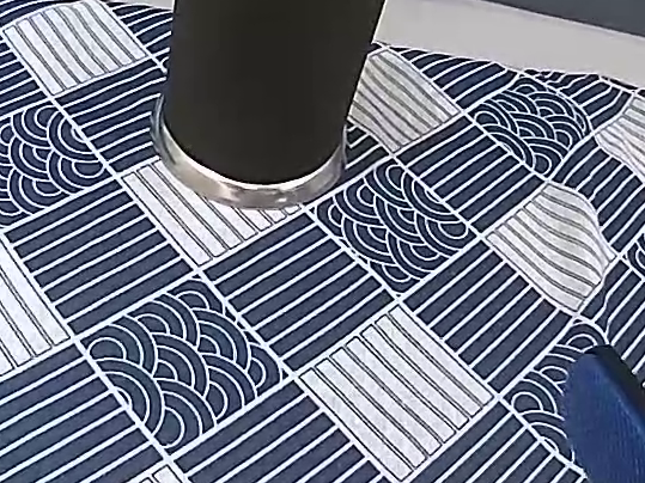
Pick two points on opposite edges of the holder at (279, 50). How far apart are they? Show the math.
Real size ≈ 9.7 cm
Edges: (172, 23), (361, 65)
Apparent size = √((361 − 172)² + (65 − 23)²) = 194 px
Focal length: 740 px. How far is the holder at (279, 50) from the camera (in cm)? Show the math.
Distance = focal length × real size / apparent size = 740 × 9.7 / 194 = 37.0 cm
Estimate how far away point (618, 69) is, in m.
0.606
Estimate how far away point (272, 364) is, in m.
0.349
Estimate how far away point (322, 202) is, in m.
0.422
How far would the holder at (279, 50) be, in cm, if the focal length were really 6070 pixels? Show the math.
Distance = focal length × real size / apparent size = 6070 × 9.7 / 194 = 303.5 cm
